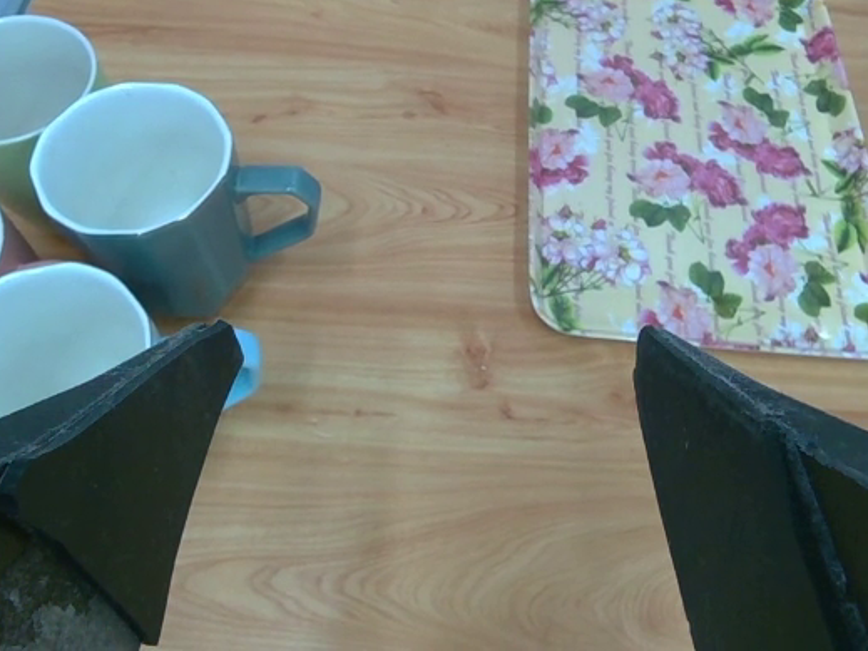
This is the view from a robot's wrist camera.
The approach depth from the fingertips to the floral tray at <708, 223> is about 8 inches.
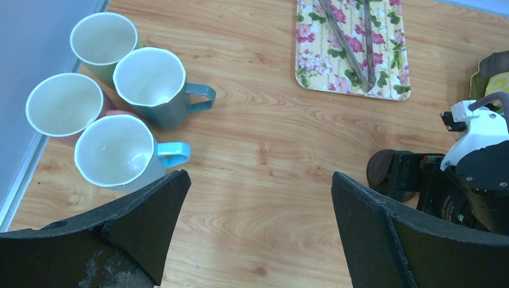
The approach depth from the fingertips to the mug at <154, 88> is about 8 inches.
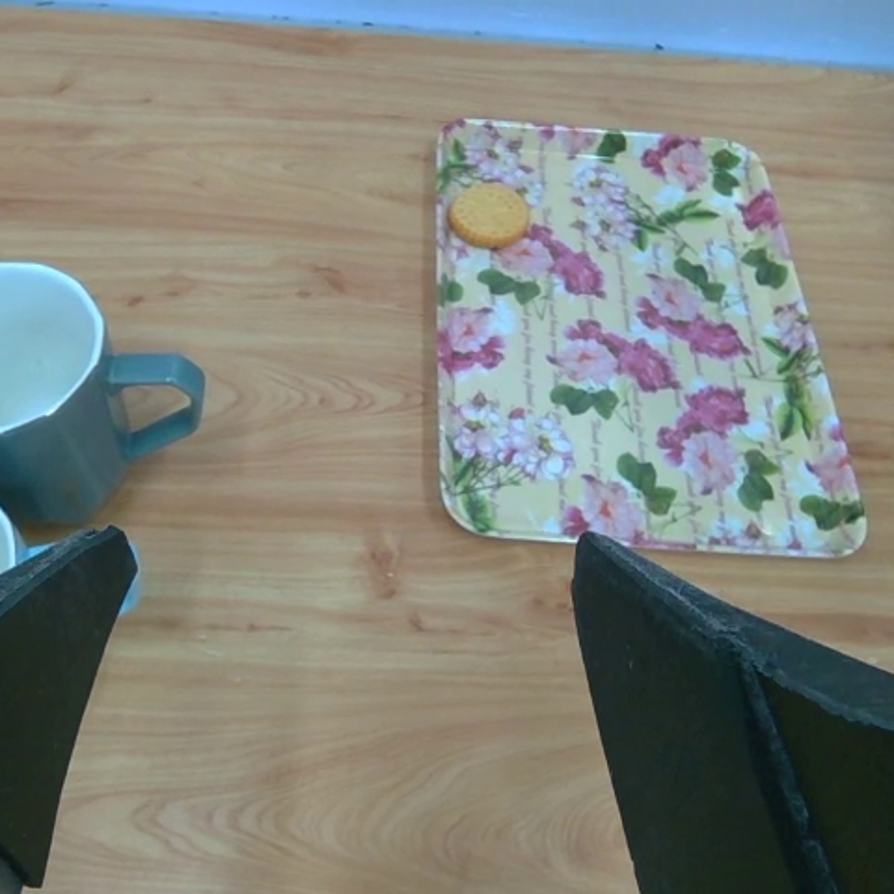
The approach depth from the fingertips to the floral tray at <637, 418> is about 8 inches.
